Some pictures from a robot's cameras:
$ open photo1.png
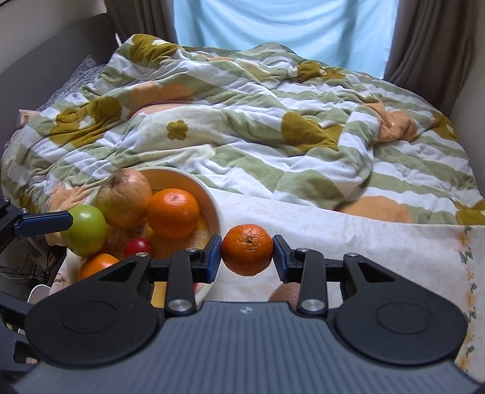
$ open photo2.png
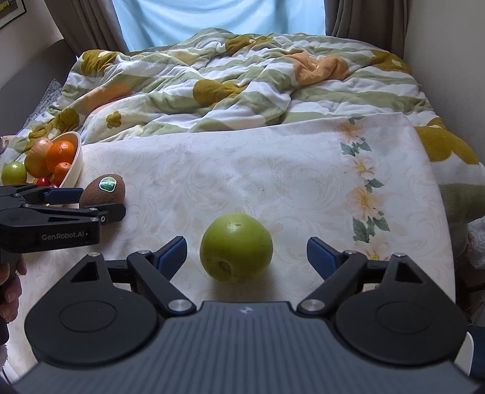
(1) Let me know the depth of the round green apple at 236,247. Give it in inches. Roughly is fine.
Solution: About 5 inches.
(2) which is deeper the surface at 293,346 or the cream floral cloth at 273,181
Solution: The cream floral cloth at 273,181.
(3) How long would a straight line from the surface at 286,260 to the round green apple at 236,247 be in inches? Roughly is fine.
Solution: About 2 inches.
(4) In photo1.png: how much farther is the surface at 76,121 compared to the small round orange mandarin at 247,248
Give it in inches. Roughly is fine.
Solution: About 21 inches.
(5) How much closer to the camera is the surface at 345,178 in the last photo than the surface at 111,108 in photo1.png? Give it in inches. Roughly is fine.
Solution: 19 inches.
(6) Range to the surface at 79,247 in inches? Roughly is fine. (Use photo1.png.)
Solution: About 7 inches.
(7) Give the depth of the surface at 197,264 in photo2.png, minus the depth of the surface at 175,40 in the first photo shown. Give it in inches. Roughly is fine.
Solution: -37 inches.
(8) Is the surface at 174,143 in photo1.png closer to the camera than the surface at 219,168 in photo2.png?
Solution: No.
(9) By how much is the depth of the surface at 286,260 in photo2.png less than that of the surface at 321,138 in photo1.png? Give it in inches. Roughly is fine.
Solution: 15 inches.
